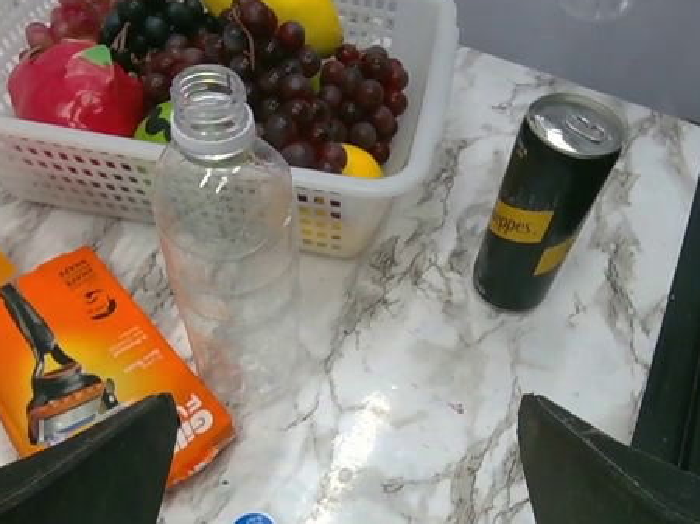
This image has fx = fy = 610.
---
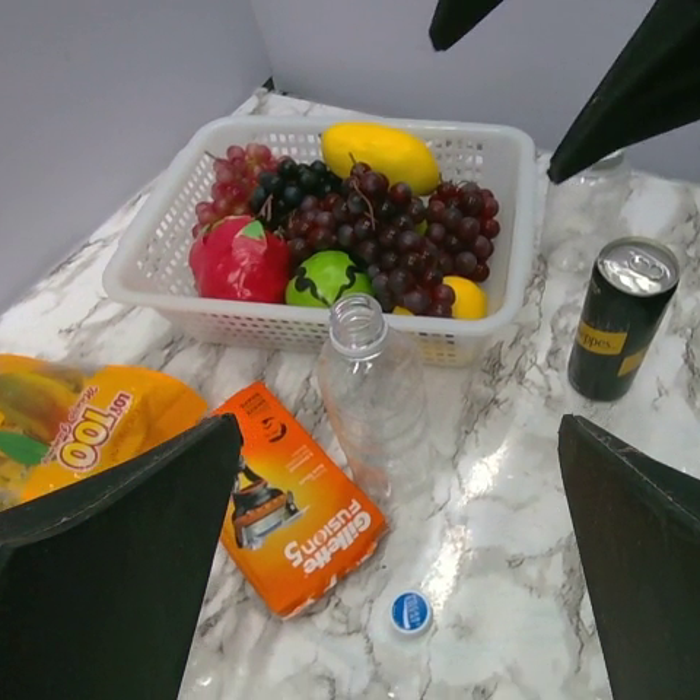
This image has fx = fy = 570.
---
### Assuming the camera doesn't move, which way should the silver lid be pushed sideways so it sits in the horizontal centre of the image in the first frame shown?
left

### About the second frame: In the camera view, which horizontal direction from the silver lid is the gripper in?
left

